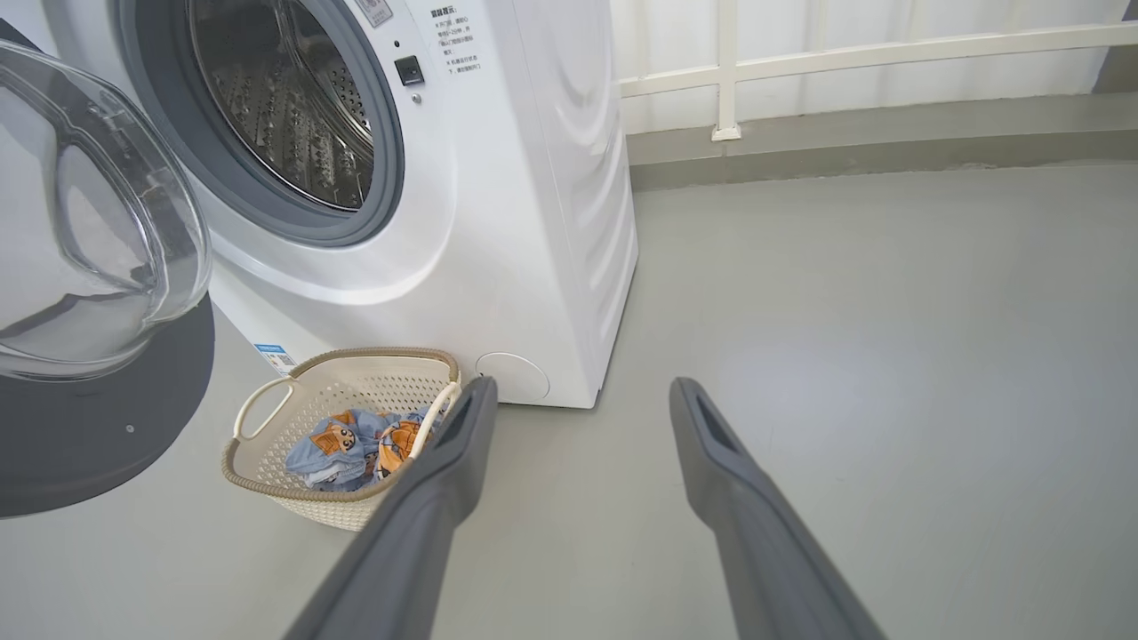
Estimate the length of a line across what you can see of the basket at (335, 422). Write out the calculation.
Real size ~ 22.4 cm
Edge pixels: (280, 503), (386, 348)
Apparent size = sqrt((386 - 280)**2 + (503 - 348)**2) = 188 px
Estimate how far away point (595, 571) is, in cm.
44.8
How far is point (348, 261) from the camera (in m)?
0.542
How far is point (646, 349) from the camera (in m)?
0.689
